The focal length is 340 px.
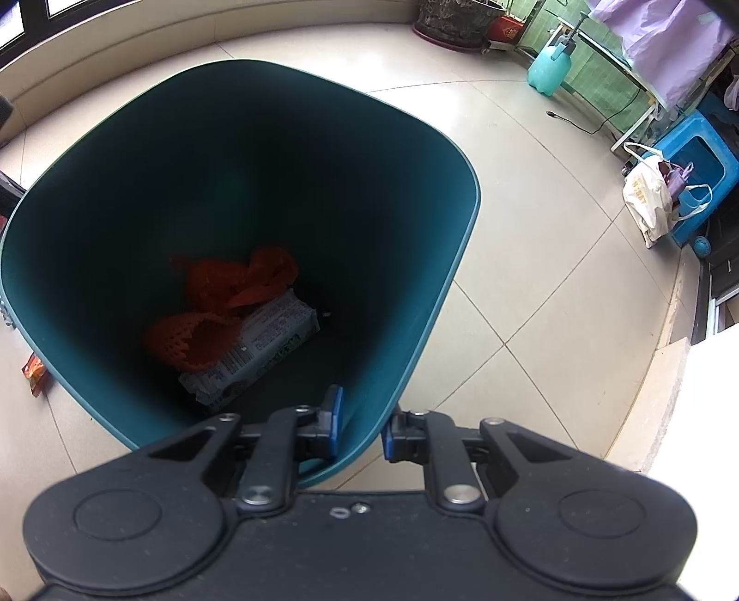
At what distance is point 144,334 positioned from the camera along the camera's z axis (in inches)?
10.74

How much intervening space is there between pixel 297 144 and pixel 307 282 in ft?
0.532

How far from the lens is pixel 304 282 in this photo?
37.2cm

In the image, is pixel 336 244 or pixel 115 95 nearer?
pixel 336 244

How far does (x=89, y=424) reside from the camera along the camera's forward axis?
1.006ft

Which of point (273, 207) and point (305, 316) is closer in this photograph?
point (273, 207)

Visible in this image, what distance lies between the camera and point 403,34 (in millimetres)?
919

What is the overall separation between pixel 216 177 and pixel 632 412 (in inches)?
28.76

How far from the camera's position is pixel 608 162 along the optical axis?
896 mm

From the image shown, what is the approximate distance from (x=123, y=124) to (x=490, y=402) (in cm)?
49.9

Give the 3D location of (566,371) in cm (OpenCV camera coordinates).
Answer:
(33.4, 9.2, 48.9)

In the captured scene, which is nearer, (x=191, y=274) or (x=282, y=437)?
(x=282, y=437)

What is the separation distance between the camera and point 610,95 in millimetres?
995

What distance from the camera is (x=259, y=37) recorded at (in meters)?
0.726

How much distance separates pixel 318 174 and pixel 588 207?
0.776 metres

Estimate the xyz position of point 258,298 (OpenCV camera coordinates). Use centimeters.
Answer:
(-10.8, -1.7, 33.4)

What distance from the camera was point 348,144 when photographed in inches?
8.69

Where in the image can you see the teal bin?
(430, 241)
